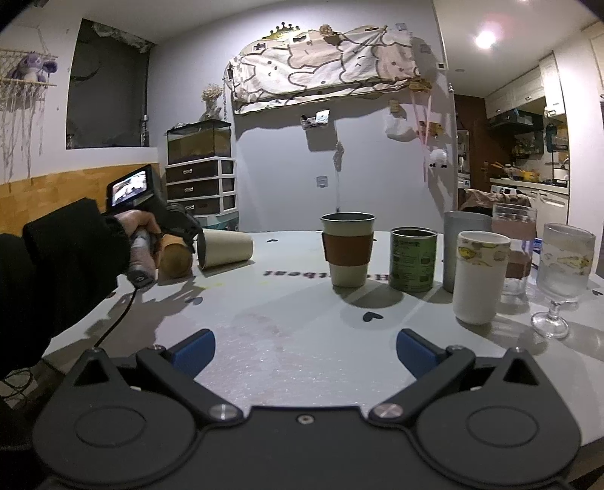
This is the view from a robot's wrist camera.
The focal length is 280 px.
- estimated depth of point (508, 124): 216.4 centimeters
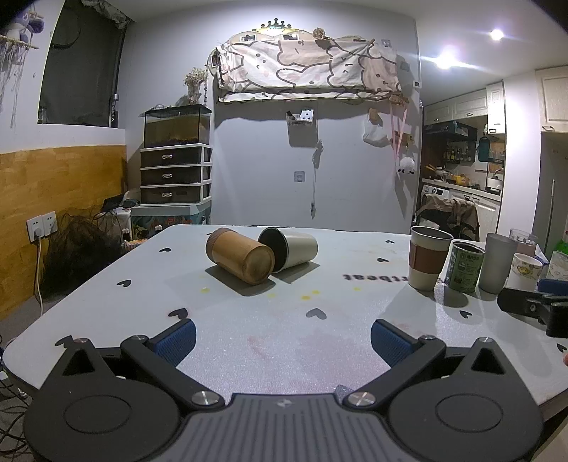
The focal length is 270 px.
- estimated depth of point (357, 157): 126.7 centimeters
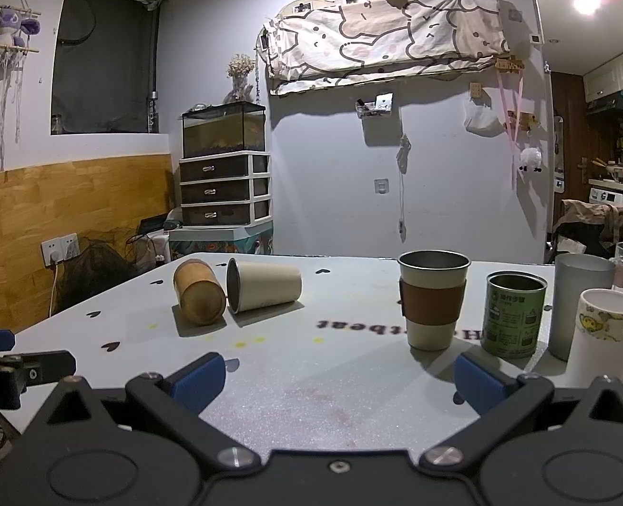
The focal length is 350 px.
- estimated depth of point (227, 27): 137.2 centimeters
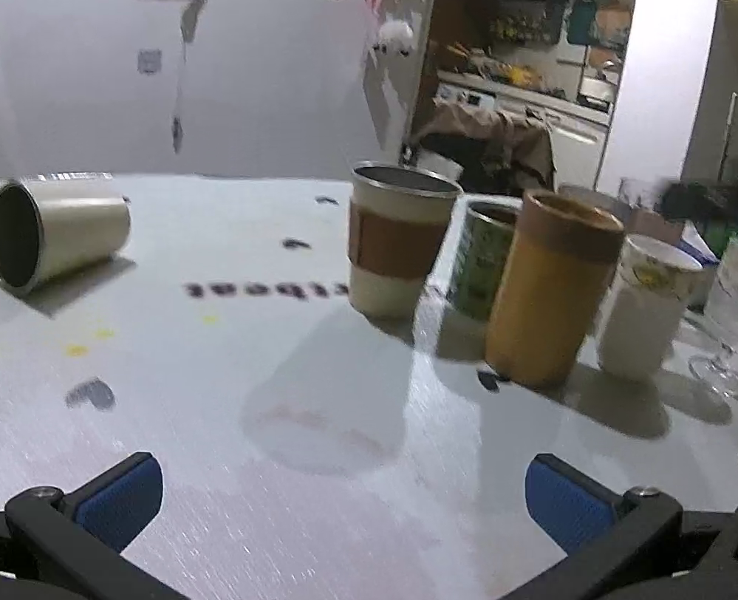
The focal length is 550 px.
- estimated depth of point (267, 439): 27.2 centimeters
